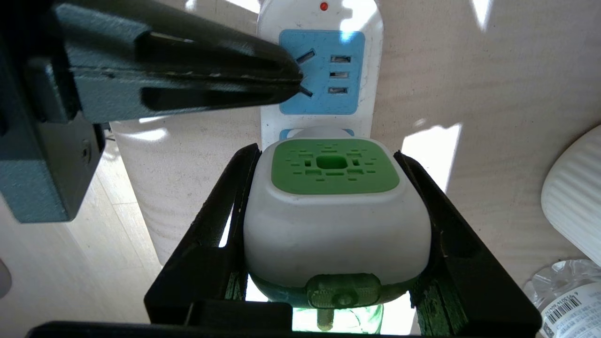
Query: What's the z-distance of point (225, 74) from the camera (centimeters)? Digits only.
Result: 11.2
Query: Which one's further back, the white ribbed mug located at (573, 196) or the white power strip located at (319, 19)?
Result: white ribbed mug
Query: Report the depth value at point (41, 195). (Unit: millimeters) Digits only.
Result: 110
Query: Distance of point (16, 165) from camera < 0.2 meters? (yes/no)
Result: yes
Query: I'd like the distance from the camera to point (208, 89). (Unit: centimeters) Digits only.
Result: 11.1
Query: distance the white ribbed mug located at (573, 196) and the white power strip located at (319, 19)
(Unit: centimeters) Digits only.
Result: 17.5
